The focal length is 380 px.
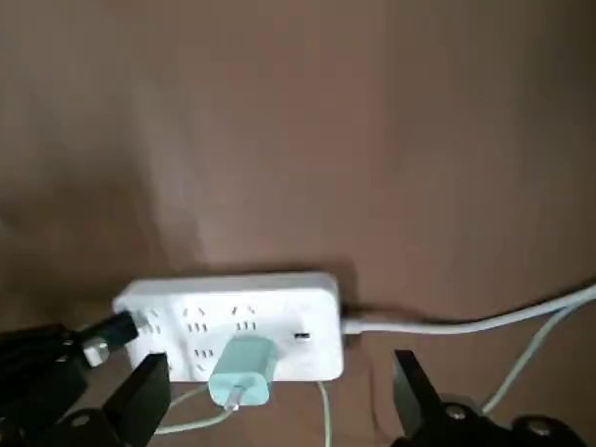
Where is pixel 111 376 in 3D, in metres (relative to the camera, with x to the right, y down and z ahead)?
(-0.184, 0.151, 0.376)

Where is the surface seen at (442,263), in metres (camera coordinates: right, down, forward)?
(0.113, 0.032, 0.296)

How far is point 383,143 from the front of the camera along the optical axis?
0.27 metres

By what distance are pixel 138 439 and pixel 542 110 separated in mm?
288

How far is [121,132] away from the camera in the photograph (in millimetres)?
288

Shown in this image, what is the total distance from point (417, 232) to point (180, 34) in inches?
8.71

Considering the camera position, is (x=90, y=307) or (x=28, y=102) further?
(x=90, y=307)

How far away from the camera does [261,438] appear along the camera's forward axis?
383 mm

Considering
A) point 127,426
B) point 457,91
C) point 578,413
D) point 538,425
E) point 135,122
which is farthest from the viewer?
point 578,413

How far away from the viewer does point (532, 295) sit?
29.6cm

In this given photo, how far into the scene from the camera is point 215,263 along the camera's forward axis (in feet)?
1.04

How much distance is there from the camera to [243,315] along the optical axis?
29.9 centimetres

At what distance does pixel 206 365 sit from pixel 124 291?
98mm

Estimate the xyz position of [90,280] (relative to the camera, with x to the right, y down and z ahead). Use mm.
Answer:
(-183, 50, 339)

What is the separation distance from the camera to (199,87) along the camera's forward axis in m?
0.27

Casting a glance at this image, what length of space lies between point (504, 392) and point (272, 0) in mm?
365

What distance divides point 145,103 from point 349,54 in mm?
150

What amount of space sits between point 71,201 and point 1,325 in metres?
0.16

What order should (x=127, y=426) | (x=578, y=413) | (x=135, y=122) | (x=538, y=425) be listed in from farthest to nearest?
(x=578, y=413), (x=135, y=122), (x=127, y=426), (x=538, y=425)

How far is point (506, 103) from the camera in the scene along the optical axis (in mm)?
251

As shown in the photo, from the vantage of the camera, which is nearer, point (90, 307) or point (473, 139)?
point (473, 139)

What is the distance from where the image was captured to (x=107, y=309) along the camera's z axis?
0.35m

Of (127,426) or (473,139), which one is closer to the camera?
(127,426)
